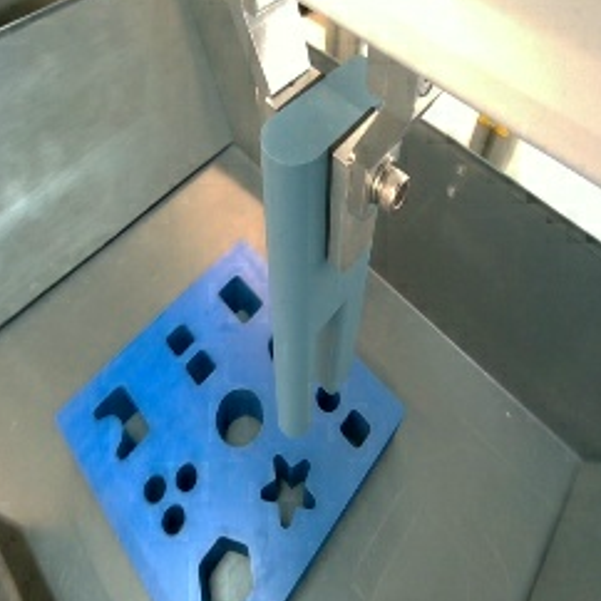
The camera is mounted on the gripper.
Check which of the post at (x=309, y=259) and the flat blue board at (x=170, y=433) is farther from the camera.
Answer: The flat blue board.
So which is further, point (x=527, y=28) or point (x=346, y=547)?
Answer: Point (x=346, y=547).
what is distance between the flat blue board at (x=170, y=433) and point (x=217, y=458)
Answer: 47 mm.
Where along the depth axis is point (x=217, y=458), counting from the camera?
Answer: 334 mm.
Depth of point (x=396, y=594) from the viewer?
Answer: 335 mm.
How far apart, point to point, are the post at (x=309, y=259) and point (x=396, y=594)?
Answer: 296 mm.
